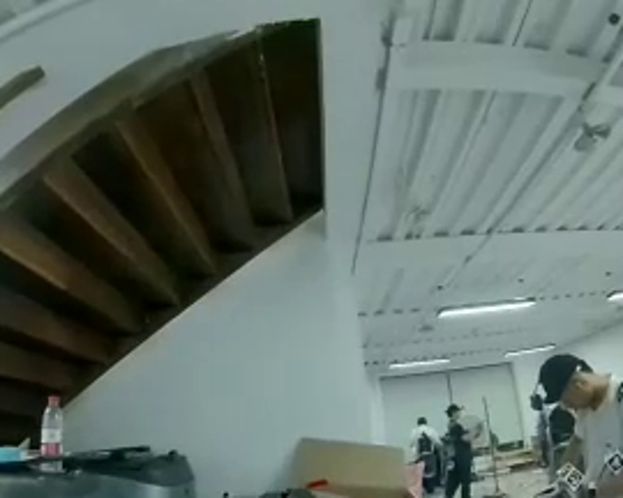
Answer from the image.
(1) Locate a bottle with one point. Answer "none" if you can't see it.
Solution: (54, 423)
